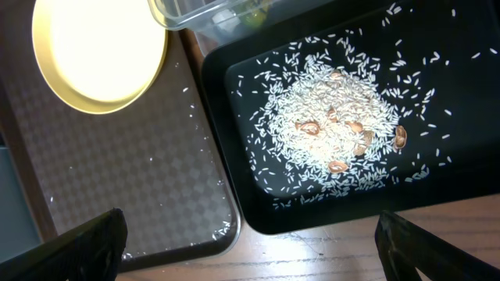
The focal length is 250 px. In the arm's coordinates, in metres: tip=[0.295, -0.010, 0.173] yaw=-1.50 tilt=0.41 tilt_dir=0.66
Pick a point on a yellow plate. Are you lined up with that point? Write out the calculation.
Yellow plate: at (99, 38)
Where the gripper would land: (289, 158)
Error right in the image ~ -0.232 m
Error up in the image ~ 0.139 m
Image right, in the arm's axes = (cos(yaw), sin(yaw)) = (cos(-1.50), sin(-1.50)) = (0.071, -0.997)
Image up, in the arm's axes = (-sin(yaw), cos(yaw)) = (0.997, 0.071)
Move = error right * image right + error up * image up = -0.232 * (0.071, -0.997) + 0.139 * (0.997, 0.071) = (0.122, 0.241) m
New position = tip + move = (0.295, -0.010) + (0.122, 0.241) = (0.417, 0.231) m
Distance to move = sqrt(0.122**2 + 0.241**2) = 0.270 m
Lined up (within 0.02 m)? 0.270 >= 0.02, so no
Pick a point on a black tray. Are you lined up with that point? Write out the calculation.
Black tray: at (461, 35)
Where the gripper would land: (289, 158)
Error right in the image ~ 0.148 m
Error up in the image ~ 0.116 m
Image right, in the arm's axes = (cos(yaw), sin(yaw)) = (cos(-1.50), sin(-1.50)) = (0.071, -0.997)
Image up, in the arm's axes = (-sin(yaw), cos(yaw)) = (0.997, 0.071)
Move = error right * image right + error up * image up = 0.148 * (0.071, -0.997) + 0.116 * (0.997, 0.071) = (0.126, -0.139) m
New position = tip + move = (0.295, -0.010) + (0.126, -0.139) = (0.421, -0.149) m
Distance to move = sqrt(0.126**2 + (-0.139)**2) = 0.188 m
Lined up (within 0.02 m)? 0.188 >= 0.02, so no
